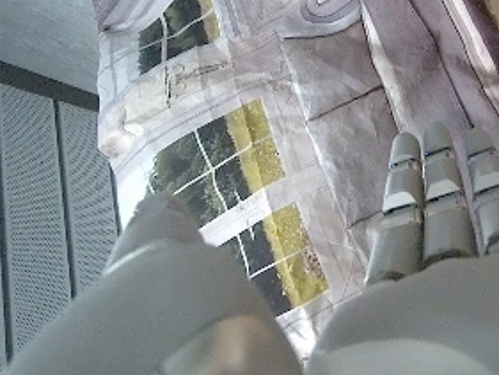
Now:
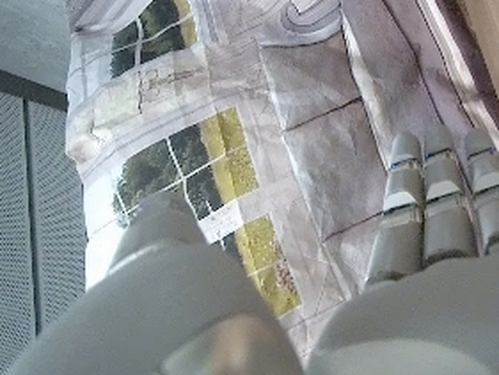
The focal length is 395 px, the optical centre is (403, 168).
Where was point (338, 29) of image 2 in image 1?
[357, 18]
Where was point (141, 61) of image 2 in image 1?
[167, 57]
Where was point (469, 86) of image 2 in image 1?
[491, 70]
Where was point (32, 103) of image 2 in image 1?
[63, 104]
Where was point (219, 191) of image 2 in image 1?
[247, 180]
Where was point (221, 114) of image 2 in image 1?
[246, 106]
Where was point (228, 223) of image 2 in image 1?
[256, 212]
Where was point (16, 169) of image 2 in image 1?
[50, 167]
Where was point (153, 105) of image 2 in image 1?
[180, 100]
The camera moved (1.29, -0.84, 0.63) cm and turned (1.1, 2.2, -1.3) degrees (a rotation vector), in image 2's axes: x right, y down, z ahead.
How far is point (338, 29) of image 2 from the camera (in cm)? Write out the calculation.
In image 1: (357, 18)
Lens distortion: small, but non-square pixels can throw off triangulation
Depth ≈ 74.6 cm
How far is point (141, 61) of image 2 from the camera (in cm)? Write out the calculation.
In image 1: (167, 57)
Lens distortion: small, but non-square pixels can throw off triangulation
Depth ≈ 77.9 cm
